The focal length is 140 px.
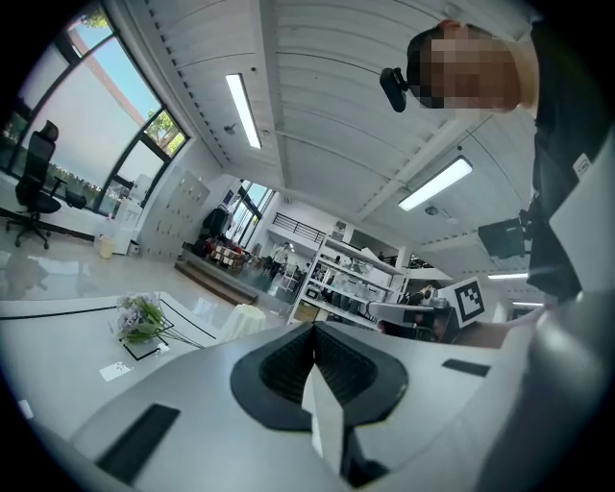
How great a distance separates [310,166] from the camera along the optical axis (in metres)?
2.448

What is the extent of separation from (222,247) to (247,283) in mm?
1233

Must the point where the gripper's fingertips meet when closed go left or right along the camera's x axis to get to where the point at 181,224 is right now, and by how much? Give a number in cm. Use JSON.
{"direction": "left", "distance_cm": 255.1}

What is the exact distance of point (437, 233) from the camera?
2402 millimetres

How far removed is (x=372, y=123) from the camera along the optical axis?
124.6 cm

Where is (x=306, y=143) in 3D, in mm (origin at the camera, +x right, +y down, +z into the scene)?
(-43, -1595, 1947)

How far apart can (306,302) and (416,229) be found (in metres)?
2.760

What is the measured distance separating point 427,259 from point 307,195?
3374 mm

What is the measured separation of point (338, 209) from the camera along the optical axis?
3.180 meters

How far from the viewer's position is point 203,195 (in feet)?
8.498

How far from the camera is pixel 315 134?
1716 millimetres

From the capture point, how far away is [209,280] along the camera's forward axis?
94.70 inches

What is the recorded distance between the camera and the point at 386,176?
1.796 m

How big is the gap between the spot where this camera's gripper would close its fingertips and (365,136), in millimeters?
2069

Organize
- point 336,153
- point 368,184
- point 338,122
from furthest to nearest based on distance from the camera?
1. point 368,184
2. point 336,153
3. point 338,122

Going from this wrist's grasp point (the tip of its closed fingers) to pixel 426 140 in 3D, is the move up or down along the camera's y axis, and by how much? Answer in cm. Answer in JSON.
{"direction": "up", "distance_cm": 121.3}

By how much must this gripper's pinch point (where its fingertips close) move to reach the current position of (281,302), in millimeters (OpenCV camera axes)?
(-583, 1089, 2756)

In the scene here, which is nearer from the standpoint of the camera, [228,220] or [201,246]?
[201,246]

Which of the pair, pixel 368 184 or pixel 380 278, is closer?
pixel 368 184

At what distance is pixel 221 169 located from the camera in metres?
3.193

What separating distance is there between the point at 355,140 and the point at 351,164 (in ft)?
1.463

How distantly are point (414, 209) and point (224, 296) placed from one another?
364.7 cm

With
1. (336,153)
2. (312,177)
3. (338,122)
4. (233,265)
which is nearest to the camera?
(338,122)

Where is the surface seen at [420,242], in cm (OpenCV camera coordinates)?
(278.4, -11.5, 309.5)

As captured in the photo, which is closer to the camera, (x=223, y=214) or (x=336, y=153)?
(x=336, y=153)

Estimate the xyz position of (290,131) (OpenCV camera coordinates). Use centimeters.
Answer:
(-27.0, -172.9, 180.6)

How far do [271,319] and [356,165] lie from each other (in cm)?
293.6
